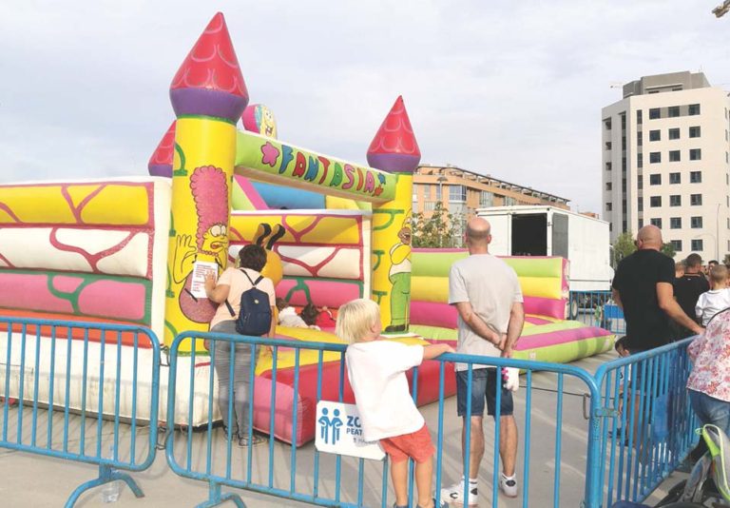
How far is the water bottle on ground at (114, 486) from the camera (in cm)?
384.0
